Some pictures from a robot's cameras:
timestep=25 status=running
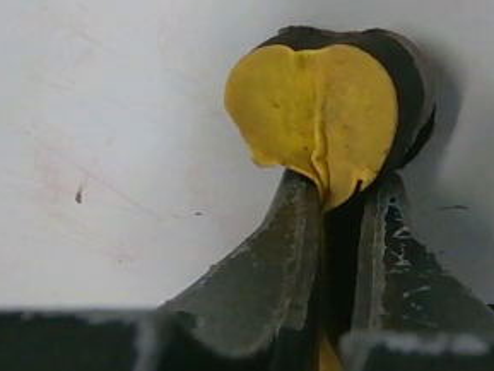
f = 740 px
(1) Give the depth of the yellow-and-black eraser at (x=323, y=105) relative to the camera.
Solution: That's 125 millimetres.
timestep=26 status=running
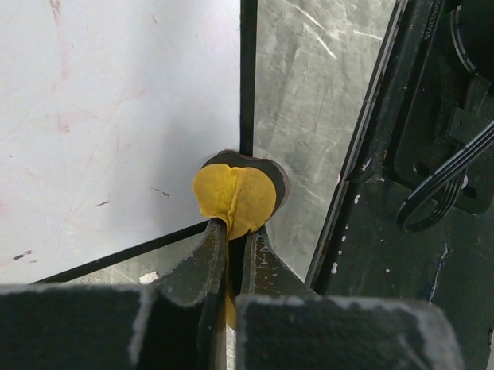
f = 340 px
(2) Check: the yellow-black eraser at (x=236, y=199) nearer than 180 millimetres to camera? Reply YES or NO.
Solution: YES.
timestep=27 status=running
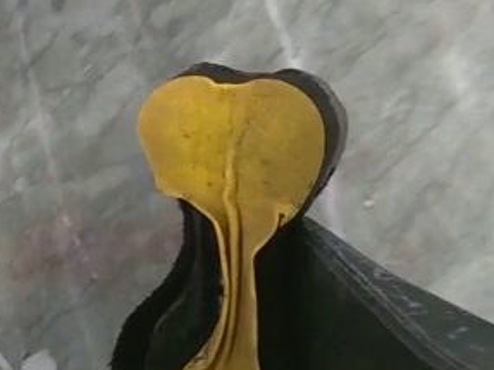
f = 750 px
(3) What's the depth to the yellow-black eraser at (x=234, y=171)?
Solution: Maybe 131 millimetres.
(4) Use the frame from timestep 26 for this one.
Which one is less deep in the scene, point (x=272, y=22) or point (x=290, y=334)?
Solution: Going with point (x=290, y=334).
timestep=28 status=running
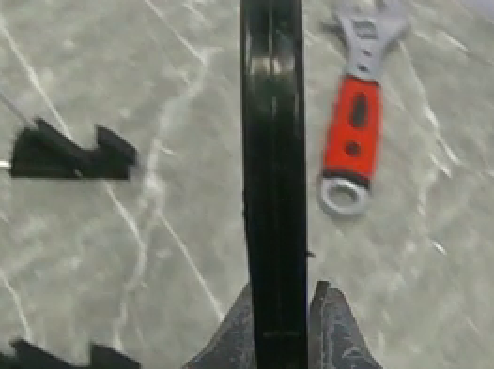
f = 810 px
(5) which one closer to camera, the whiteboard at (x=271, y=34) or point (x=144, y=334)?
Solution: That would be the whiteboard at (x=271, y=34).
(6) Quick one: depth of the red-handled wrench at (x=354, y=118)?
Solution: The depth is 568 millimetres.
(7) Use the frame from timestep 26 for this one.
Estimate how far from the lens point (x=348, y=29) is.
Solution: Looks like 184 millimetres.
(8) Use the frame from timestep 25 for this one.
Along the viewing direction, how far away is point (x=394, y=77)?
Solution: Roughly 123 millimetres.
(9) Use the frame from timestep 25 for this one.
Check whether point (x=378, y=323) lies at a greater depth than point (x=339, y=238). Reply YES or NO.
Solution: NO.
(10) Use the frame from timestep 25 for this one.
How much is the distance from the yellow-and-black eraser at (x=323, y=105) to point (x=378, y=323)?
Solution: It's about 57 millimetres.
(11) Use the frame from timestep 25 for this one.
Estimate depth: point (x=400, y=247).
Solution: Around 100 millimetres.
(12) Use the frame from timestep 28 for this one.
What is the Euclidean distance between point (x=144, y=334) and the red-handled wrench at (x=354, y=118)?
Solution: Around 221 millimetres.
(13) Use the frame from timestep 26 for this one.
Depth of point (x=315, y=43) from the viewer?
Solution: Close to 179 millimetres.
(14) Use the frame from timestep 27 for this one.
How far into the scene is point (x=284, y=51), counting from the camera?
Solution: 230 millimetres or so.
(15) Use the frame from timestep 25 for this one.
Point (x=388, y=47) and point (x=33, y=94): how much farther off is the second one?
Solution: Just about 36 millimetres.
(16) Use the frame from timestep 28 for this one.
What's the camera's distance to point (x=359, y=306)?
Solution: Approximately 476 millimetres.
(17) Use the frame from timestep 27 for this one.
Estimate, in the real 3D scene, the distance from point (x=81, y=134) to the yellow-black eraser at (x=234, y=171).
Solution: Best guess: 91 millimetres.
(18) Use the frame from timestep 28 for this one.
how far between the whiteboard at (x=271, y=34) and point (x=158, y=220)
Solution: approx 425 millimetres
